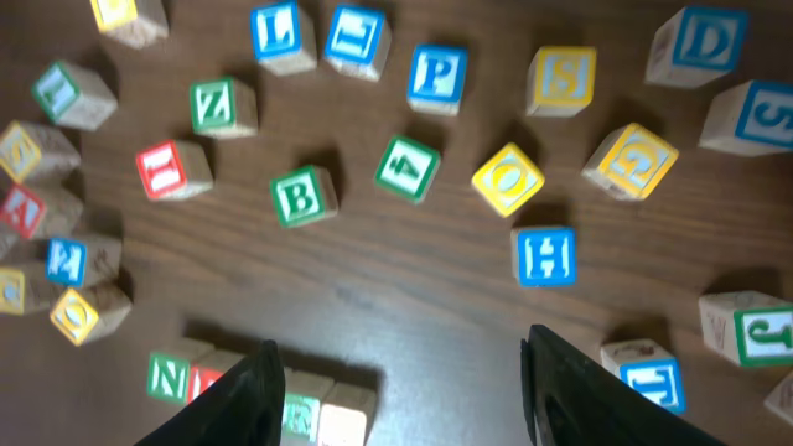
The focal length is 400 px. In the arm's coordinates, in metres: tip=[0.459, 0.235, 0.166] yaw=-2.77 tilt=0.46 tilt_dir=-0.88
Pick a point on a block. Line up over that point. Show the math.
Block: at (698, 42)
Going straight down, the gripper lands at: (434, 276)
Gap right in the picture ≈ 0.137 m
Gap up in the picture ≈ 0.127 m
Picture right, in the arm's axes = (cos(yaw), sin(yaw)) = (cos(-2.77), sin(-2.77)) = (-0.932, -0.363)
Picture up, in the arm's axes = (-sin(yaw), cos(yaw)) = (0.363, -0.932)
Move = gap right × picture right + gap up × picture up = 0.137 × (-0.932, -0.363) + 0.127 × (0.363, -0.932) = (-0.082, -0.168) m
Target = tip + move = (0.459, 0.235) + (-0.082, -0.168) = (0.377, 0.067) m
Length of the move = √((-0.082)² + (-0.168)²) = 0.187 m
Lined up before the move (within 0.02 m)? 0.187 ≥ 0.02, so no
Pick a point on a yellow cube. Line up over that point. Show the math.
Yellow cube: at (635, 156)
Going straight down, the gripper lands at: (434, 276)
Gap right in the picture ≈ 0.109 m
Gap up in the picture ≈ 0.070 m
Picture right, in the arm's axes = (cos(yaw), sin(yaw)) = (cos(-2.77), sin(-2.77)) = (-0.932, -0.363)
Picture up, in the arm's axes = (-sin(yaw), cos(yaw)) = (0.363, -0.932)
Move = gap right × picture right + gap up × picture up = 0.109 × (-0.932, -0.363) + 0.070 × (0.363, -0.932) = (-0.076, -0.105) m
Target = tip + move = (0.459, 0.235) + (-0.076, -0.105) = (0.383, 0.130) m
Length of the move = √((-0.076)² + (-0.105)²) = 0.130 m
Lined up before the move (within 0.02 m)? 0.130 ≥ 0.02, so no
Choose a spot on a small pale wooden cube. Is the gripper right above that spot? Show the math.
Small pale wooden cube: at (130, 19)
Going straight down, the gripper lands at: (434, 276)
Gap right in the picture ≈ -0.192 m
Gap up in the picture ≈ 0.165 m
Picture right, in the arm's axes = (cos(yaw), sin(yaw)) = (cos(-2.77), sin(-2.77)) = (-0.932, -0.363)
Picture up, in the arm's axes = (-sin(yaw), cos(yaw)) = (0.363, -0.932)
Move = gap right × picture right + gap up × picture up = -0.192 × (-0.932, -0.363) + 0.165 × (0.363, -0.932) = (0.239, -0.084) m
Target = tip + move = (0.459, 0.235) + (0.239, -0.084) = (0.698, 0.151) m
Length of the move = √(0.239² + (-0.084)²) = 0.253 m
Lined up (within 0.02 m)? 0.253 ≥ 0.02, so no
